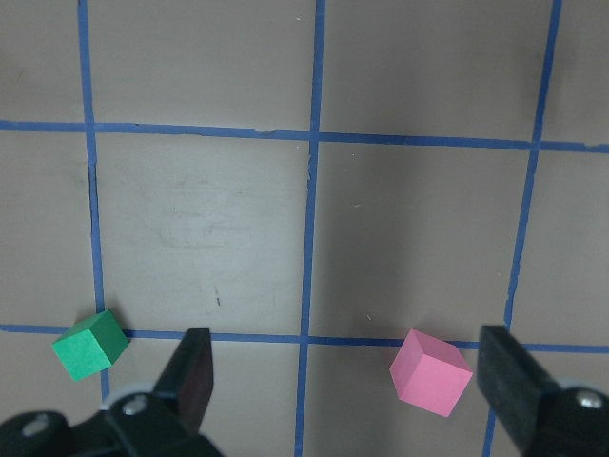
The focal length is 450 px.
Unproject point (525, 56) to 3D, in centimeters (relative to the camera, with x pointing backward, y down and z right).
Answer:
(-46.1, -17.7, 22.1)

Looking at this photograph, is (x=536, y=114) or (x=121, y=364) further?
(x=121, y=364)

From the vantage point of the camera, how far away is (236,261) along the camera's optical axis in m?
0.510

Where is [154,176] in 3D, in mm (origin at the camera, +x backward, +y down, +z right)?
(-486, -55, -172)

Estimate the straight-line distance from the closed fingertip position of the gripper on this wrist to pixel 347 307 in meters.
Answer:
0.370

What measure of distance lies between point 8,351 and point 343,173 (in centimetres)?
45.3

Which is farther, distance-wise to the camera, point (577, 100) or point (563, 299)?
point (563, 299)

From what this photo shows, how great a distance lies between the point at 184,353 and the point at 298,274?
0.391 m

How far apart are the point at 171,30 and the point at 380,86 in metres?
0.221

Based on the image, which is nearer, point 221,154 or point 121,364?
point 221,154

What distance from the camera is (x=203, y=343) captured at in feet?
0.436

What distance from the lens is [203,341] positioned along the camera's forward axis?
0.133 metres

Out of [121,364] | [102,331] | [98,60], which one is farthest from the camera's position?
[121,364]

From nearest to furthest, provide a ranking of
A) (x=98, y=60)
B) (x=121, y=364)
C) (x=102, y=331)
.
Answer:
(x=98, y=60) → (x=102, y=331) → (x=121, y=364)

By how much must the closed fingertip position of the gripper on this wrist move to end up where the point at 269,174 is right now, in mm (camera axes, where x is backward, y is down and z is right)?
(-328, -96, -58)

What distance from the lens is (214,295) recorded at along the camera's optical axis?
20.44 inches

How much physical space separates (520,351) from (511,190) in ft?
1.350

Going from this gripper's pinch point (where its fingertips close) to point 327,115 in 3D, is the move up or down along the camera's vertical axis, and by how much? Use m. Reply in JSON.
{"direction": "up", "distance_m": 0.157}

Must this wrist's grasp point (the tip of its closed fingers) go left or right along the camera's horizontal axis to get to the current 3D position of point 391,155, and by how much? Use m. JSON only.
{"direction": "right", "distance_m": 0.075}

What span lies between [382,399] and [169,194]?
0.354 meters

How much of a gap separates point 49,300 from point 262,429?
0.300 metres

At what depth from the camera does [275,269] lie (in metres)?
0.512

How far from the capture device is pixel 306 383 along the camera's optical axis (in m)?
0.546

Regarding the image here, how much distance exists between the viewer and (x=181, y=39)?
0.454 metres

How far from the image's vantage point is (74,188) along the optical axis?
0.488 metres

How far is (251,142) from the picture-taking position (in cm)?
47.9

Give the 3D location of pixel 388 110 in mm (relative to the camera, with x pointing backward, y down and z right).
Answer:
(-472, -123, 81)
